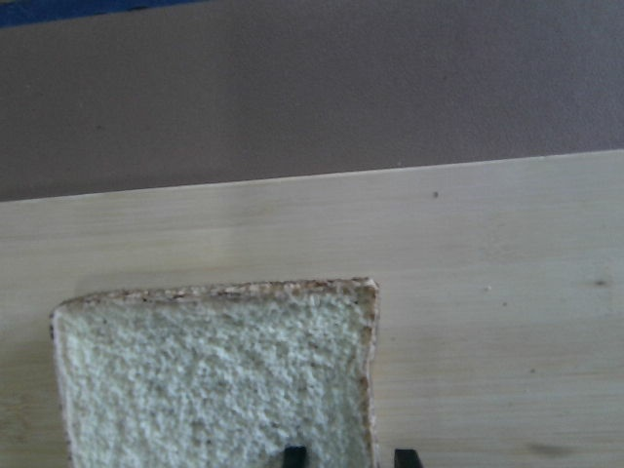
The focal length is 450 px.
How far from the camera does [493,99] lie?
0.543ft

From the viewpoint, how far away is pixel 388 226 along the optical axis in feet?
0.513

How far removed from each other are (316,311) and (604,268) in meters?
0.097

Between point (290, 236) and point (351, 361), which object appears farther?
point (290, 236)

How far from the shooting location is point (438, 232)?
15.5 cm

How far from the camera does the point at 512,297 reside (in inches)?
5.98

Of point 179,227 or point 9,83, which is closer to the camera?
point 179,227

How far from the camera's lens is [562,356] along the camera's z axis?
0.150 metres

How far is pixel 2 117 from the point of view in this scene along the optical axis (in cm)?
18.4

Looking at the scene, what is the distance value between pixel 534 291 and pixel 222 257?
10.8cm

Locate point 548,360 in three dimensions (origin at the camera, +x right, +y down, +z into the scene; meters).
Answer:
(0.079, 0.043, 0.151)

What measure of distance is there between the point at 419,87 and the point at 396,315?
0.085 metres

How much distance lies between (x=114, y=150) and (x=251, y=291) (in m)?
0.088

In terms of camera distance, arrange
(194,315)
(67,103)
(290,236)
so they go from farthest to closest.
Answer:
(67,103) > (290,236) > (194,315)

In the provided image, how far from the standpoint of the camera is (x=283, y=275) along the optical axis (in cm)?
15.9

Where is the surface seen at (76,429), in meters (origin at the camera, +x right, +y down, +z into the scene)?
(-0.074, 0.061, 0.140)

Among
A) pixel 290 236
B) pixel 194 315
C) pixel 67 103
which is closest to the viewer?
pixel 194 315

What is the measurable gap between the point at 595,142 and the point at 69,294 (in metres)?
0.200

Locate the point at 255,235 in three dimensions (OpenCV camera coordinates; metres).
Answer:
(-0.020, 0.001, 0.161)

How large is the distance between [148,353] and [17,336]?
6.7 cm

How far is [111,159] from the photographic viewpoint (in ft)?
0.589

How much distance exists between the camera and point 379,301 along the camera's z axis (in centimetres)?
15.4

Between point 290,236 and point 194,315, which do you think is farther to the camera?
point 290,236
